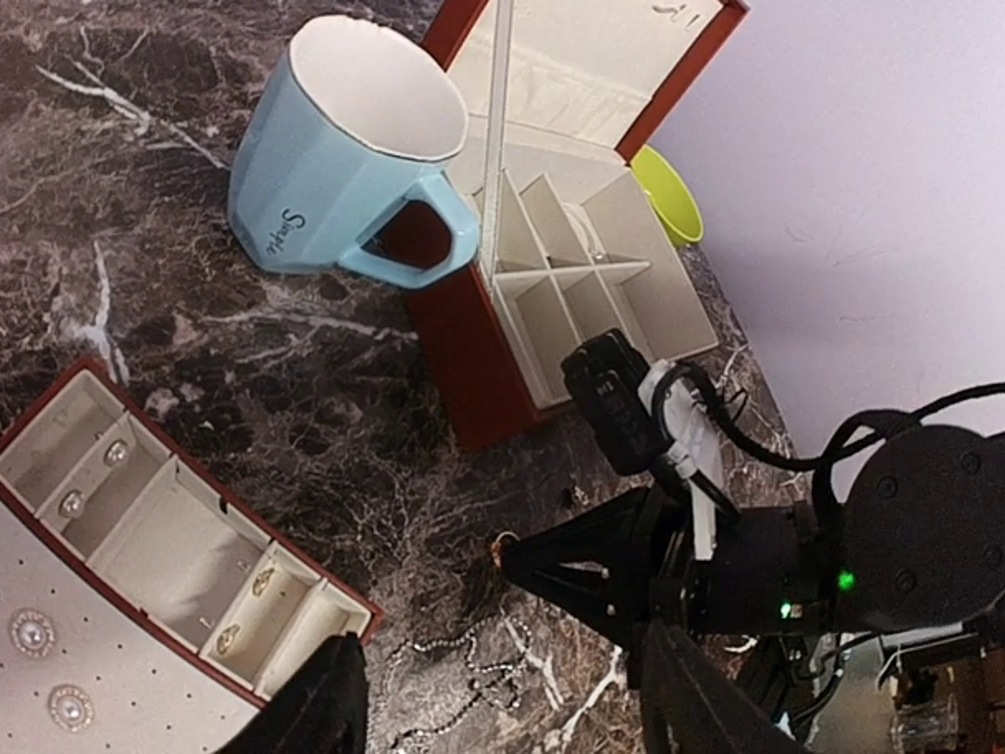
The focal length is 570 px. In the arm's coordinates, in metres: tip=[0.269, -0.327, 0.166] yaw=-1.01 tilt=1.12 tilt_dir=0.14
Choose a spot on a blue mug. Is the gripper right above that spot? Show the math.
Blue mug: at (313, 166)
Spot straight below the gripper: (272, 654)
Offset right in the picture ≈ -0.039 m, ignoring height (the point only appears right of the landing spot because of the viewpoint)
Offset up in the picture ≈ 0.160 m
Picture right, in the arm's axes = (cos(yaw), sin(yaw)) = (cos(-1.01), sin(-1.01)) = (0.532, -0.847)
Picture up, in the arm's axes = (-sin(yaw), cos(yaw)) = (0.847, 0.532)
Move = offset right × picture right + offset up × picture up = -0.039 × (0.532, -0.847) + 0.160 × (0.847, 0.532) = (0.115, 0.118) m
New position = tip + move = (0.269, -0.327) + (0.115, 0.118) = (0.384, -0.209) m
Distance to move = √(0.115² + 0.118²) = 0.165 m
Lined up (within 0.02 m)? 0.165 ≥ 0.02, so no
